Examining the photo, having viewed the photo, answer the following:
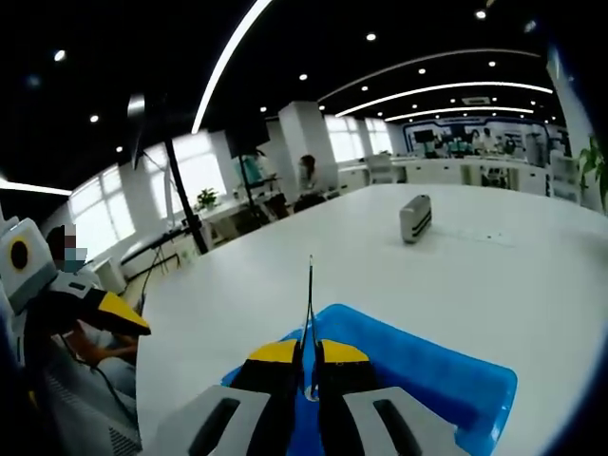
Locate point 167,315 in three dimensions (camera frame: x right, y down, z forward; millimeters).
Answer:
(-264, 136, 298)

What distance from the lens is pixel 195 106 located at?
8.261 feet

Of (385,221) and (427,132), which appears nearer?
(385,221)

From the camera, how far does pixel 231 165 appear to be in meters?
4.015

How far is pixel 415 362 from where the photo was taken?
0.110m

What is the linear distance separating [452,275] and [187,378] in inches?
14.35

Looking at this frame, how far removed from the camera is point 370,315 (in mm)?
213

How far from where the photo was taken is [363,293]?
256 millimetres

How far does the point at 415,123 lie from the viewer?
483.0 centimetres

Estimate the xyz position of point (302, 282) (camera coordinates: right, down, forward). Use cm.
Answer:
(-0.7, 6.1, 31.8)

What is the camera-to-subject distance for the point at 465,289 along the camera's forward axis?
0.193 meters

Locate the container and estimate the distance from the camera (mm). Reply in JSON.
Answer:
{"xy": [427, 370], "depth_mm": 101}

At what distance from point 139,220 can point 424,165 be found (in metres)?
4.958

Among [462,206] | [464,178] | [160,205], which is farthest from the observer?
[160,205]

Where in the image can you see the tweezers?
(309, 305)

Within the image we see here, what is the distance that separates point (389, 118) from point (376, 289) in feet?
22.268

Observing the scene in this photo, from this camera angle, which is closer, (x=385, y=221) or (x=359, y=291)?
(x=359, y=291)

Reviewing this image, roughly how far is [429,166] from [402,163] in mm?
478

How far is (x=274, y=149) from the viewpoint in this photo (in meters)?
4.354
